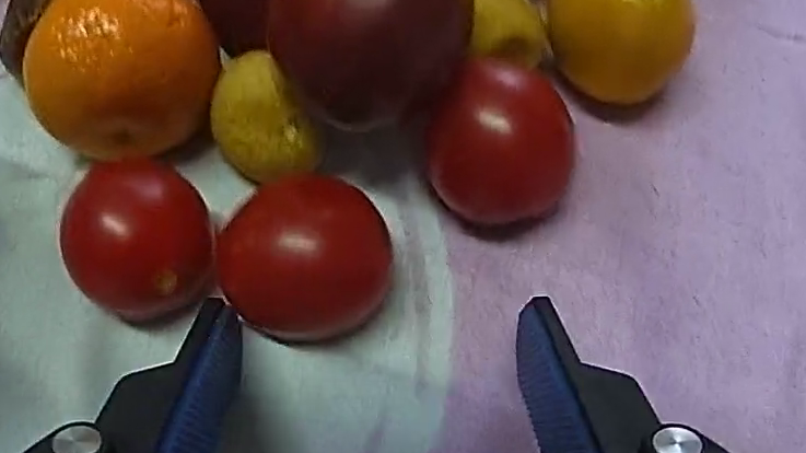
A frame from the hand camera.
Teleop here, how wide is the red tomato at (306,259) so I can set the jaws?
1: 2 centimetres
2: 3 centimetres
2
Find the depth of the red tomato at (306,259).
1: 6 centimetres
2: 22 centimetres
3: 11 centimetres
3
